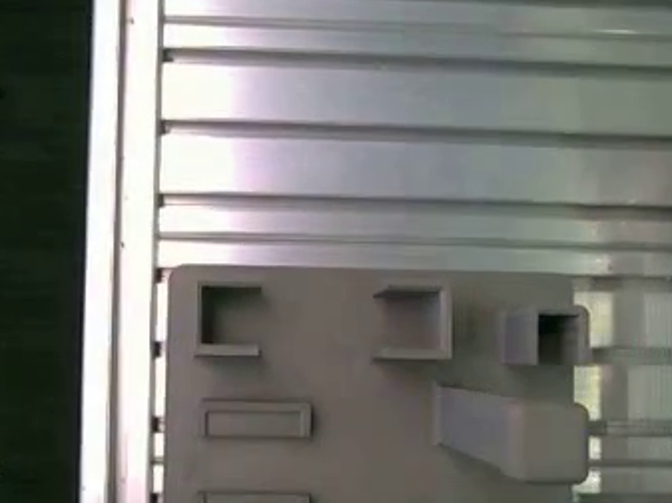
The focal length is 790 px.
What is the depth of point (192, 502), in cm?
40.6
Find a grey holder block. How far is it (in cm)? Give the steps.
Position in the image: (531, 440)
Edge pixels: (504, 475), (515, 398)
Span in pixels = √((515 - 504)² + (475 - 398)²) = 78 px
Physical span ≈ 2.9 cm
Distance from the camera = focal length × physical span / span in pixels = 790 × 2.9 / 78 = 29.4 cm
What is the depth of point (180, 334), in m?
0.41
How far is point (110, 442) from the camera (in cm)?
41.4
